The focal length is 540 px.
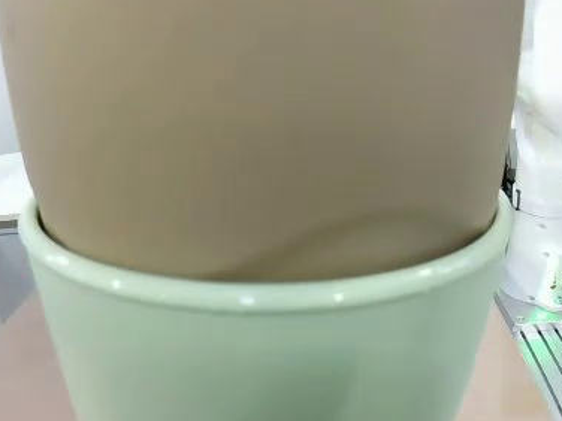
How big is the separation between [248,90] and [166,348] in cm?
3.1

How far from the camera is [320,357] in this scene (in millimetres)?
61

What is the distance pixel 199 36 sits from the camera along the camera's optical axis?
5.0cm

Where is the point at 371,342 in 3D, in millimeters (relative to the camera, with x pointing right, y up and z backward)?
(11, -15, -61)

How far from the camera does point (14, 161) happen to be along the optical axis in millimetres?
1517

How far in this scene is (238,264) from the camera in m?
0.060

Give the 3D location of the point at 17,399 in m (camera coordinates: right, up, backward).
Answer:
(-0.264, -0.190, -0.478)

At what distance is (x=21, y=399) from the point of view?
1.576 ft

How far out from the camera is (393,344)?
0.063 meters

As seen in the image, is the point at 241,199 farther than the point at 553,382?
No

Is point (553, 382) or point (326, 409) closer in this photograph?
point (326, 409)

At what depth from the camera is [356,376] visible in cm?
6.3

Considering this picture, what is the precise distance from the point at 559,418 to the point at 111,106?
0.708 metres

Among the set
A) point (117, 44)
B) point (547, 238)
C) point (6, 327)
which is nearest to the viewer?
point (117, 44)

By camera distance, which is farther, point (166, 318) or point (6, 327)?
point (6, 327)

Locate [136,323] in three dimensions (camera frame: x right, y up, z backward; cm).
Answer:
(-1.7, -1.3, -6.0)

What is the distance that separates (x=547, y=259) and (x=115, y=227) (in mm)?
863

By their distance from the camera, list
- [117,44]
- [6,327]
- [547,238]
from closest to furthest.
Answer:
[117,44] → [6,327] → [547,238]

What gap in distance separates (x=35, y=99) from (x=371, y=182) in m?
0.040

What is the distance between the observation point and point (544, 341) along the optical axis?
2.425ft

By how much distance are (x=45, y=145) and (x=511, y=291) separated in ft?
2.990

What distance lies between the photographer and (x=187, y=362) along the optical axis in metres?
0.061
